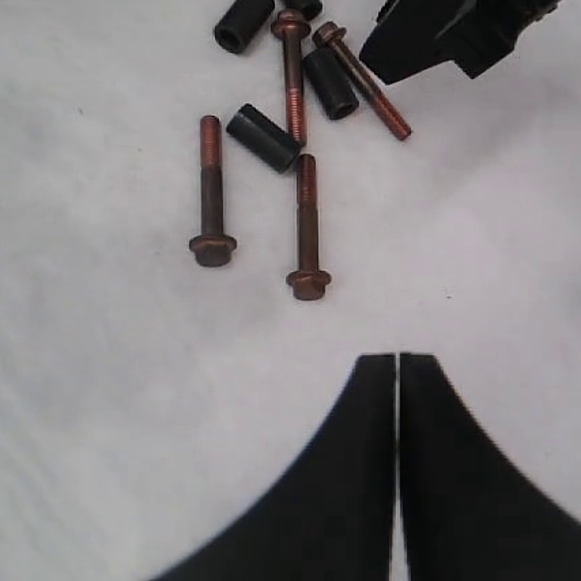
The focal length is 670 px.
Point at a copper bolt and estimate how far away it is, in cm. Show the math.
Position in the image: (290, 29)
Edges: (288, 10), (306, 120)
Size in pixels = √((306 - 288)² + (120 - 10)²) = 111 px
Real size ≈ 5.7 cm
Depth = focal length × real size / size in pixels = 670 × 5.7 / 111 = 34.4 cm
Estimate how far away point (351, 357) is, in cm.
30.2
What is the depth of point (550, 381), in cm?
33.9
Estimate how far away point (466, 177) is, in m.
0.362
